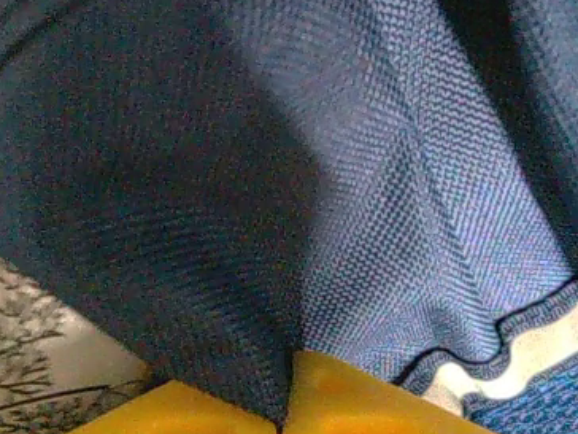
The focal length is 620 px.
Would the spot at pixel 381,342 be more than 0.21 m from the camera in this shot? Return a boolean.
False
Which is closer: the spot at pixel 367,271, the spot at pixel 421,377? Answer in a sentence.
Pretty sure it's the spot at pixel 367,271.
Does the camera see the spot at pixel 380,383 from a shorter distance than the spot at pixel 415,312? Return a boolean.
True
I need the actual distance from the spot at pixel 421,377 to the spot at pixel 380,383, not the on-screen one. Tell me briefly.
About 0.038 m apart.
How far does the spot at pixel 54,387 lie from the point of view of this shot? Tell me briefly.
About 0.113 m.
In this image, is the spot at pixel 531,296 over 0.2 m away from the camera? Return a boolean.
False
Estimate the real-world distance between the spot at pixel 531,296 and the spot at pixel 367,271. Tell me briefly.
Around 0.037 m, point to point.
